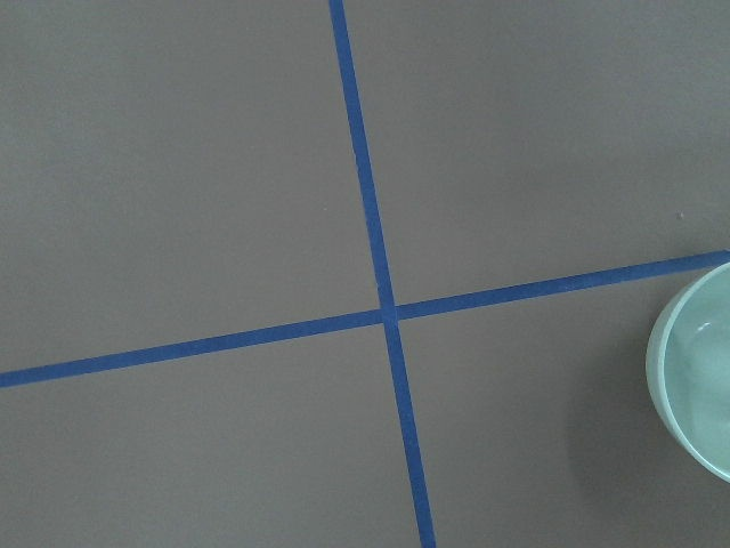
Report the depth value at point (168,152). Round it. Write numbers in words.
thirty-seven centimetres
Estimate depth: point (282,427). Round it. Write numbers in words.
thirty-six centimetres
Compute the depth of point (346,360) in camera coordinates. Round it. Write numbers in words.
thirty-six centimetres
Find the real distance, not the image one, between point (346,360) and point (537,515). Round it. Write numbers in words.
sixteen centimetres
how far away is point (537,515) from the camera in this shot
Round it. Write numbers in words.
thirty-five centimetres
